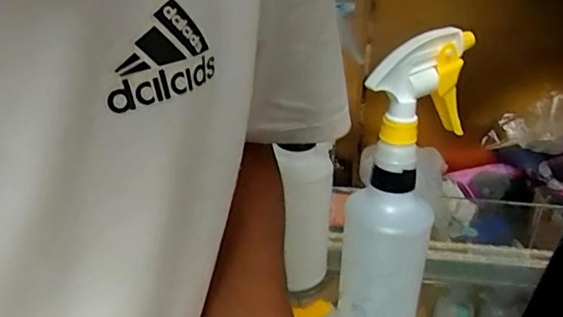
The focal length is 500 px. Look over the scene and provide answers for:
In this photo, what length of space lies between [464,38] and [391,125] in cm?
9.7

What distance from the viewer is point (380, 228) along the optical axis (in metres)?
0.449

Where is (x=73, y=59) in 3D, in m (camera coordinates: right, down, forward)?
(-0.072, -0.034, 0.178)

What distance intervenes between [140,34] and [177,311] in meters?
0.131

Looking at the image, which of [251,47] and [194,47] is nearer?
[194,47]

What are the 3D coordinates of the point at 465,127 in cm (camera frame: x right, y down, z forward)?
(79.3, -13.4, 210.5)

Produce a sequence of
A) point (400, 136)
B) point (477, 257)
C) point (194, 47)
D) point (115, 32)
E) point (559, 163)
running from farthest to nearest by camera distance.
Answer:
point (559, 163) → point (477, 257) → point (400, 136) → point (194, 47) → point (115, 32)

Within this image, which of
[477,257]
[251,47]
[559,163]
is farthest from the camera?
[559,163]

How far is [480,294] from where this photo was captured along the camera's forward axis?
1520 millimetres

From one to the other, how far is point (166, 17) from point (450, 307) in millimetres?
1559

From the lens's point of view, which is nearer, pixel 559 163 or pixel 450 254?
pixel 450 254

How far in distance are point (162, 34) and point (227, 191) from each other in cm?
9.3

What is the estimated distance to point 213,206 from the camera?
254 mm

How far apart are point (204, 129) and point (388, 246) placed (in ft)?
0.865

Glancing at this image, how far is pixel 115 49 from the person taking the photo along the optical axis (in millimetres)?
189

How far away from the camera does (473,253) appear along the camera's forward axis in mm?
666

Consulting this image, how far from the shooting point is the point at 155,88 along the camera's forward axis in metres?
0.202

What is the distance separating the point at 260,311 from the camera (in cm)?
29.7

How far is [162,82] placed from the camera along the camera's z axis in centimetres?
20.3

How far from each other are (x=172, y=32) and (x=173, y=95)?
0.081 feet

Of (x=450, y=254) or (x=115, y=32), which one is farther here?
(x=450, y=254)

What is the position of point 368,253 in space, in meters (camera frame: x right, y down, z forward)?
(0.080, 0.088, 0.452)

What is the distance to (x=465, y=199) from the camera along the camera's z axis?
1.790m
